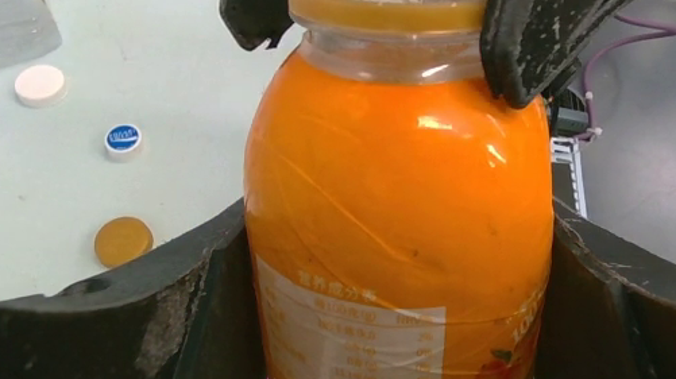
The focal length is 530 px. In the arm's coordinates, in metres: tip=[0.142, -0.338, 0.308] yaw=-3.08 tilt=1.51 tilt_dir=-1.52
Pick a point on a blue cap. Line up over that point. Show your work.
Blue cap: at (123, 139)
Going straight down, the gripper lands at: (401, 190)
Error right in the picture ~ -0.195 m
Error up in the picture ~ 0.180 m
Picture right, in the arm's axes = (cos(yaw), sin(yaw)) = (cos(-3.08), sin(-3.08)) = (-0.998, -0.062)
Picture up, in the arm's axes = (-sin(yaw), cos(yaw)) = (0.062, -0.998)
Move = error right * picture right + error up * picture up = -0.195 * (-0.998, -0.062) + 0.180 * (0.062, -0.998) = (0.206, -0.168) m
Target = tip + move = (0.142, -0.338) + (0.206, -0.168) = (0.348, -0.506) m
Length of the move = sqrt(0.206**2 + (-0.168)**2) = 0.266 m
Lined up before moving (within 0.02 m)? 0.266 >= 0.02, so no
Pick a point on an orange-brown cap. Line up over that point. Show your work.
Orange-brown cap: at (123, 242)
Going straight down, the gripper lands at: (401, 190)
Error right in the picture ~ -0.171 m
Error up in the picture ~ 0.092 m, ignoring height (the point only appears below the landing spot because of the viewpoint)
Picture right, in the arm's axes = (cos(yaw), sin(yaw)) = (cos(-3.08), sin(-3.08)) = (-0.998, -0.062)
Picture up, in the arm's axes = (-sin(yaw), cos(yaw)) = (0.062, -0.998)
Move = error right * picture right + error up * picture up = -0.171 * (-0.998, -0.062) + 0.092 * (0.062, -0.998) = (0.176, -0.081) m
Target = tip + move = (0.142, -0.338) + (0.176, -0.081) = (0.318, -0.419) m
Length of the move = sqrt(0.176**2 + (-0.081)**2) = 0.194 m
Lined up before moving (within 0.02 m)? 0.194 >= 0.02, so no
